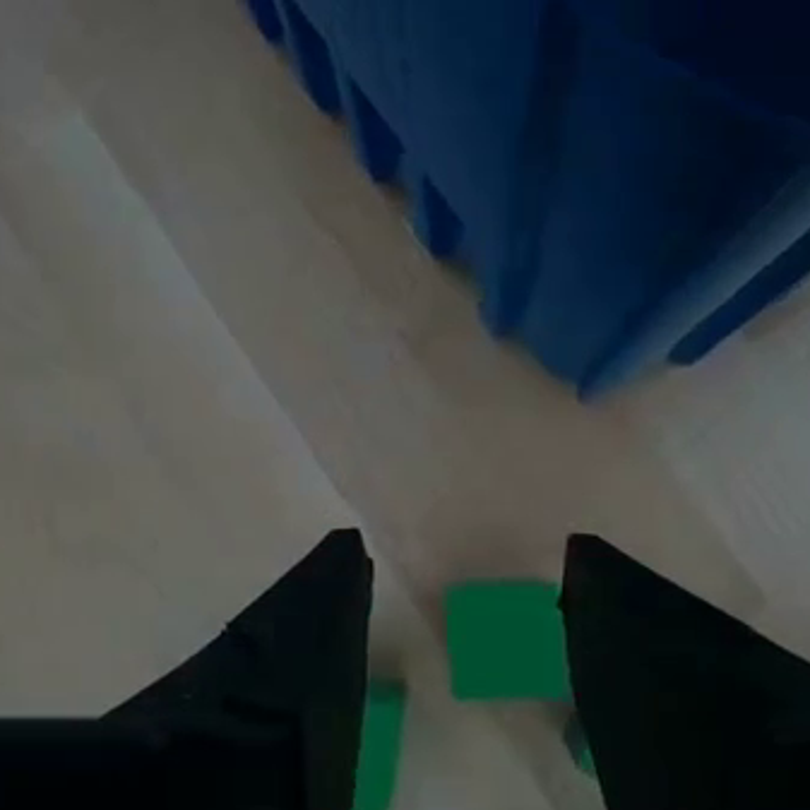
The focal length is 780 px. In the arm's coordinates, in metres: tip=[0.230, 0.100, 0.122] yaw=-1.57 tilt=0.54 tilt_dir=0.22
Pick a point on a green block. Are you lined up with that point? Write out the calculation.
Green block: at (503, 611)
Spot straight below the gripper: (485, 569)
Gap right in the image: about 0.005 m
Gap up in the image: about -0.011 m
Image right, in the arm's axes = (cos(yaw), sin(yaw)) = (cos(-1.57), sin(-1.57)) = (0.001, -1.000)
Image up, in the arm's axes = (-sin(yaw), cos(yaw)) = (1.000, 0.001)
Move = gap right * image right + gap up * image up = 0.005 * (0.001, -1.000) + (-0.011) * (1.000, 0.001) = (-0.011, -0.005) m
Goal = tip + move = (0.230, 0.100) + (-0.011, -0.005) = (0.219, 0.095) m
Distance to move = sqrt((-0.011)^2 + (-0.005)^2) = 0.012 m
Lined up (within 0.02 m)? 0.012 < 0.02, so yes
